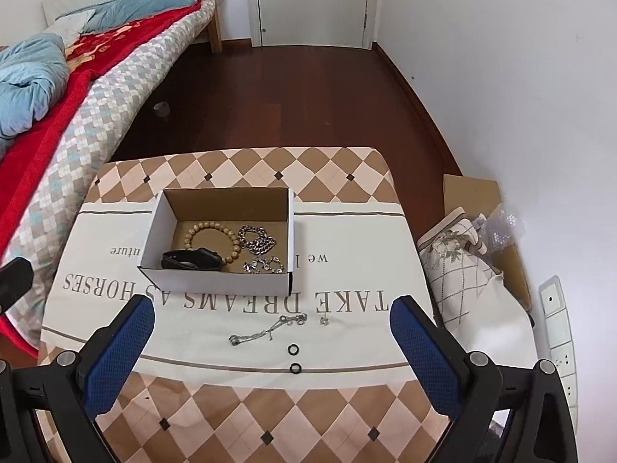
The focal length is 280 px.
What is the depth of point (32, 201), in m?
0.439
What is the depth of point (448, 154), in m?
1.048
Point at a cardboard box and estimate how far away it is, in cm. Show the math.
Location: (233, 207)
Endpoints: (216, 188), (216, 293)
Apparent size = 293 - 188 = 105 px
Real size: about 13.8 cm
Depth = focal length * real size / apparent size = 280 * 13.8 / 105 = 36.8 cm
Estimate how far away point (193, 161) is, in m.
0.504
